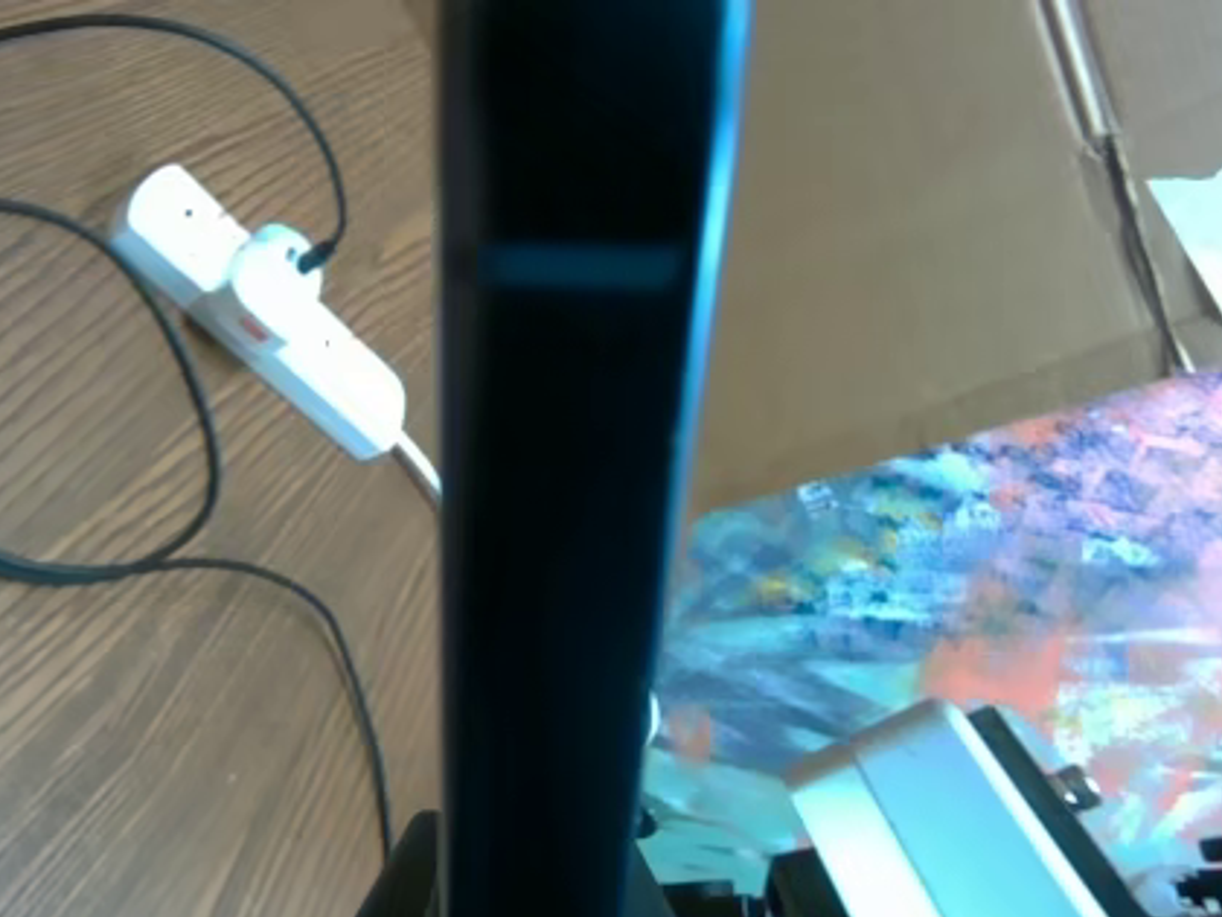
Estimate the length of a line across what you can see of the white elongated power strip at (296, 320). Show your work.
Actual size ≈ 20.2 cm
Edge pixels: (140, 184), (404, 413)
Size in the image = √((404 − 140)² + (413 − 184)²) = 349 px
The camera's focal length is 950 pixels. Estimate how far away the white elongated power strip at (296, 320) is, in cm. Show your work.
Depth = focal length × actual size ÷ size in the image = 950 × 20.2 ÷ 349 = 55.0 cm
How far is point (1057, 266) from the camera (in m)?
0.784
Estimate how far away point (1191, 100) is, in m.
0.692
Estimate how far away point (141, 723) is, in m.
0.435
